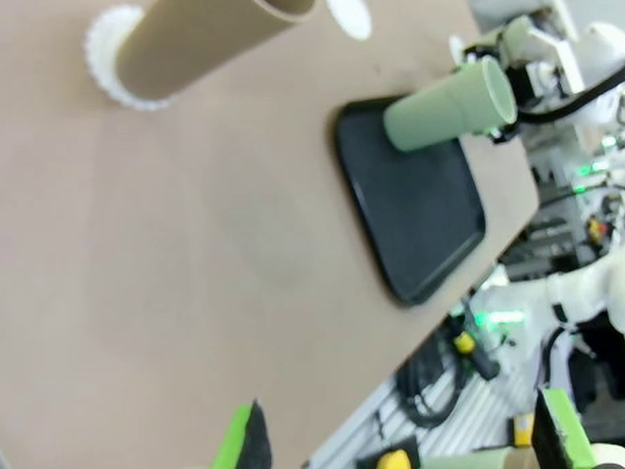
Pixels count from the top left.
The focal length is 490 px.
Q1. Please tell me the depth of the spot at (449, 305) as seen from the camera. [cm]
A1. The spot at (449, 305) sits about 69.8 centimetres away.

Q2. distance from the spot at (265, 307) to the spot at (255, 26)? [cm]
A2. Approximately 25.9 centimetres.

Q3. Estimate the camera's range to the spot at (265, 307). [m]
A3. Approximately 0.457 metres.

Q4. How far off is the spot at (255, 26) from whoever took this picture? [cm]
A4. Looks like 29.0 centimetres.

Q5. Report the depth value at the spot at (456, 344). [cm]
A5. Around 92.3 centimetres.

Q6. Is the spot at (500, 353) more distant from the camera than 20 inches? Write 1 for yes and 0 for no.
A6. 1

